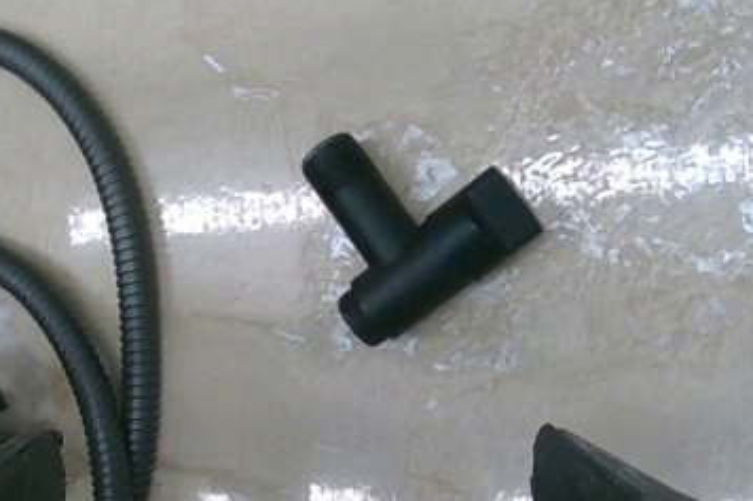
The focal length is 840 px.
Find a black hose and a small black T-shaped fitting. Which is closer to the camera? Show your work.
Black hose: at (123, 434), depth ≈ 30.2 cm
Small black T-shaped fitting: at (428, 261), depth ≈ 24.6 cm
Comparison: 24.6 < 30.2
Answer: small black T-shaped fitting
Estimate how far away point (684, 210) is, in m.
0.242
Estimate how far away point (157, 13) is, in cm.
29.7
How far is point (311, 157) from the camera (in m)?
0.262
